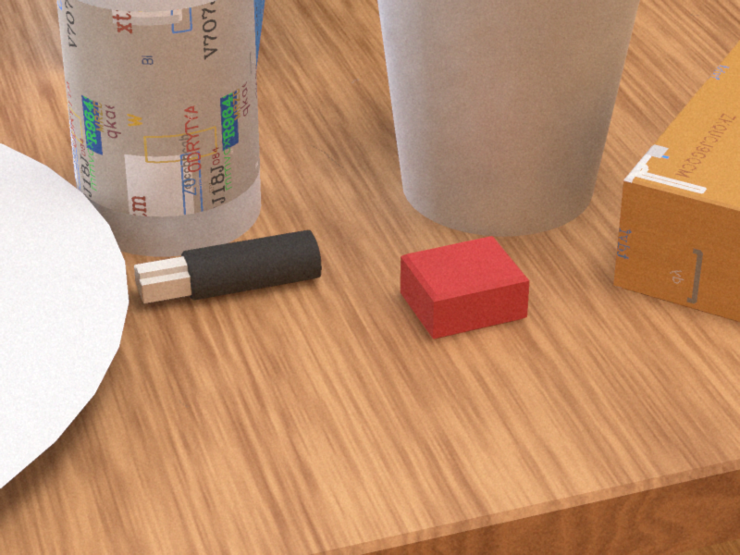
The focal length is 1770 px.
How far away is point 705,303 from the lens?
1.745 ft

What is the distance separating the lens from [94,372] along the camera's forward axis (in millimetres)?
483

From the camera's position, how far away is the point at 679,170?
0.528 meters

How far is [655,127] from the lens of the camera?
2.068 ft

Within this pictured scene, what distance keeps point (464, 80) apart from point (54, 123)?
0.172 meters

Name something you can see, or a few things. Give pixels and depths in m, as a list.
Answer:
- plug [231, 267]: 0.534 m

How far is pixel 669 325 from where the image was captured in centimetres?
52.9

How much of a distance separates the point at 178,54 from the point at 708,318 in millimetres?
177

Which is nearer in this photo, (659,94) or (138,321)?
(138,321)

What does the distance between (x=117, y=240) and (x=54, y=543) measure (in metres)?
0.137

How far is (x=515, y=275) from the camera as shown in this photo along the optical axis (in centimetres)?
52.2

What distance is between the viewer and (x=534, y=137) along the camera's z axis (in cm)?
54.5

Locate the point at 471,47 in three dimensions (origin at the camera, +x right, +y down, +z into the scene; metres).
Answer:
(0.030, -0.068, 0.525)

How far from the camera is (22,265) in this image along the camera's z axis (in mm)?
535

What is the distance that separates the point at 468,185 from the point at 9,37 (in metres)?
0.225

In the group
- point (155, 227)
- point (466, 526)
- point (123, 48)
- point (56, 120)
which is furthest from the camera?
point (56, 120)

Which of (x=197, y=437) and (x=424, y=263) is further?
(x=424, y=263)

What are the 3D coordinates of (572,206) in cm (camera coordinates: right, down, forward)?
(6.6, -2.3, 57.3)
